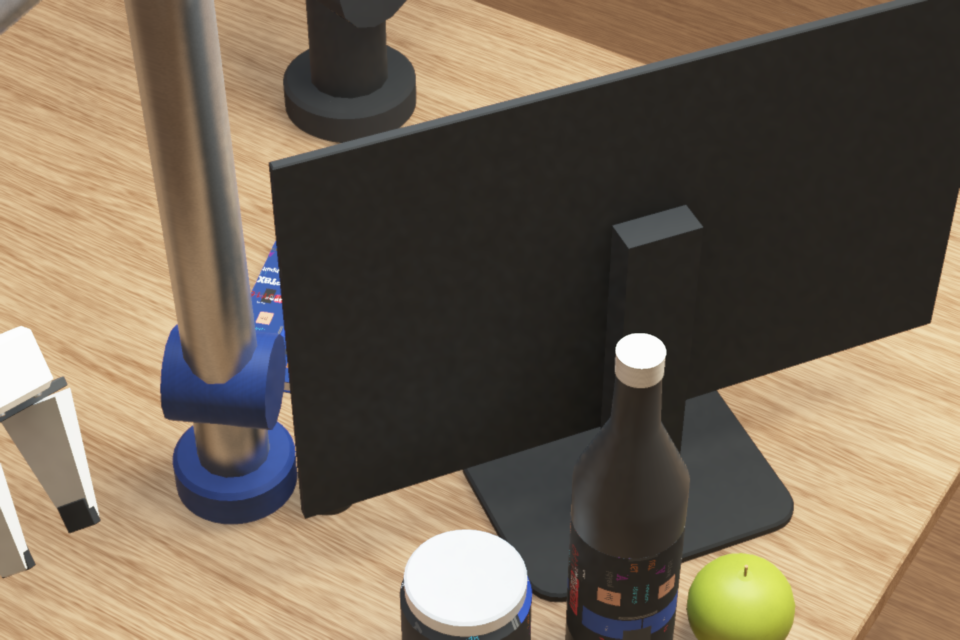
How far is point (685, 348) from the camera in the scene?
140.7cm

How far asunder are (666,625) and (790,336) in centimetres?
25.6

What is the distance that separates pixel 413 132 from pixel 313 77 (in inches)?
25.69

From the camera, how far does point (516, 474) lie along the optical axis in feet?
5.03

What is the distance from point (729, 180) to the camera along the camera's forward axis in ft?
4.44

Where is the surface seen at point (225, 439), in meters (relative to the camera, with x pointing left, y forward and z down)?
(0.187, 1.470, 0.088)

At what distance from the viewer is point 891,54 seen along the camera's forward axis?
1335 mm

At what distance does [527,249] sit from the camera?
131.8cm

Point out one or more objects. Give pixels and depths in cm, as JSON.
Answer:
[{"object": "jar", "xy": [465, 590], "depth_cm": 132.3}]

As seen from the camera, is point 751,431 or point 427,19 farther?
point 427,19

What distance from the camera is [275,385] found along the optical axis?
1.46 metres

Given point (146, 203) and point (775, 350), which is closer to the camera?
point (775, 350)

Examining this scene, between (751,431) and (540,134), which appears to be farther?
(751,431)

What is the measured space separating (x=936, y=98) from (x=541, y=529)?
0.43 metres

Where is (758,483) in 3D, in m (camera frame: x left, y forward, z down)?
(-0.213, 1.527, 0.125)

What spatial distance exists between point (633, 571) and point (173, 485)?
413 millimetres

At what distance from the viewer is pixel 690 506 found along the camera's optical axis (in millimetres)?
1510

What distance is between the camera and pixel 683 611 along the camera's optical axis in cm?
145.1
